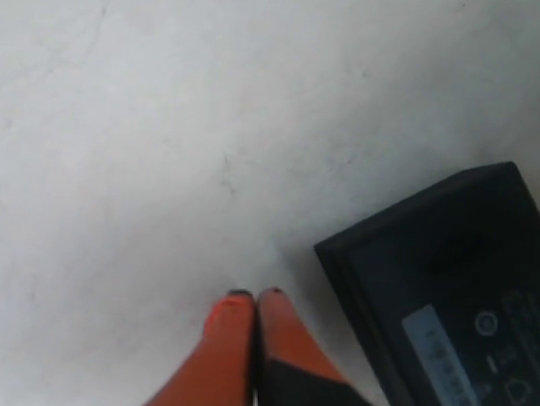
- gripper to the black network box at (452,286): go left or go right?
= right
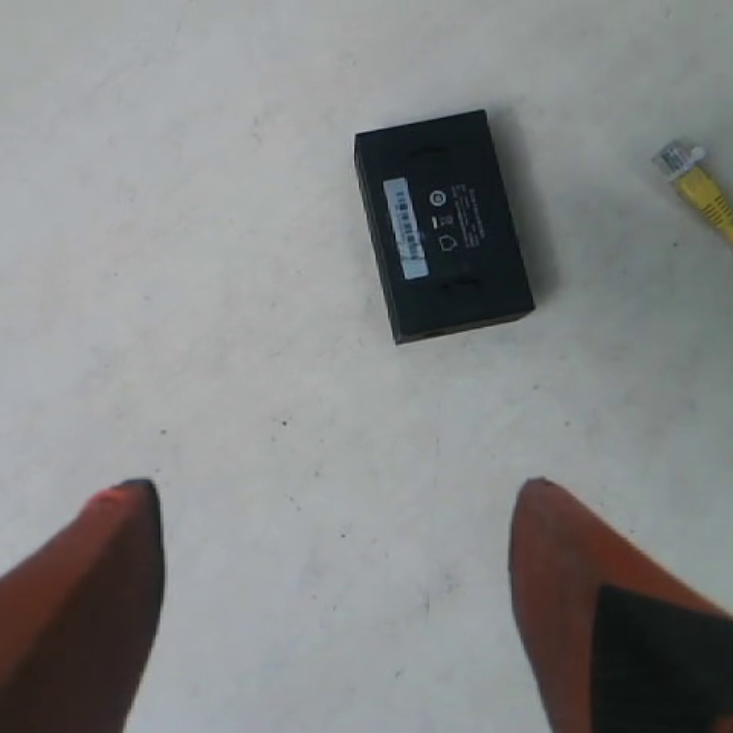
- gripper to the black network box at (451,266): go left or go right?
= right
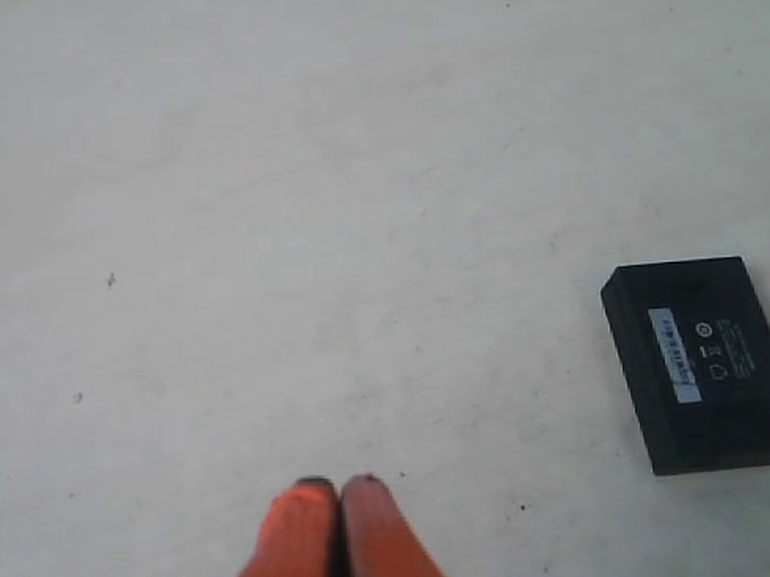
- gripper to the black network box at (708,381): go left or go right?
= right
